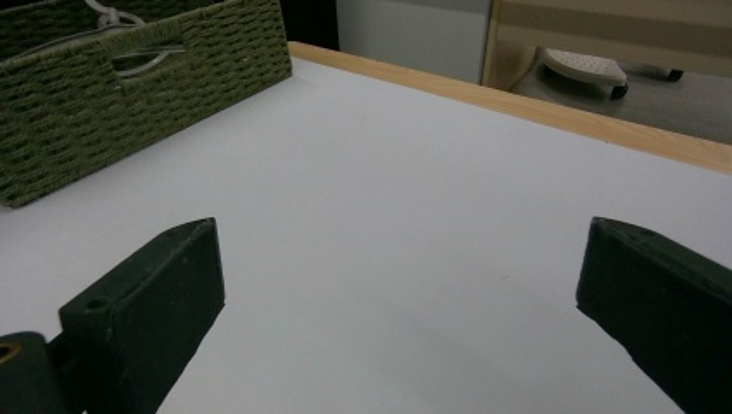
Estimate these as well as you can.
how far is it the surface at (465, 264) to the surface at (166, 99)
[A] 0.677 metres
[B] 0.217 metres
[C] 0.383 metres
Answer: [C]
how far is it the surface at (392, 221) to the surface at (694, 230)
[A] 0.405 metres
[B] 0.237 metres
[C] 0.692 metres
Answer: [B]
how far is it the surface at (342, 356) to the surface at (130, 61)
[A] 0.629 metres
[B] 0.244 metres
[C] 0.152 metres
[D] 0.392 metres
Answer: [D]
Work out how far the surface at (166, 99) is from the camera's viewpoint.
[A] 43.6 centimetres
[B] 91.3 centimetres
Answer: [A]
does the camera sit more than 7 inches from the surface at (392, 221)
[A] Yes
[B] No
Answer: [A]
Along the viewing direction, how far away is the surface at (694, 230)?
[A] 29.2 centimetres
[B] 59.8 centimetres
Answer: [A]
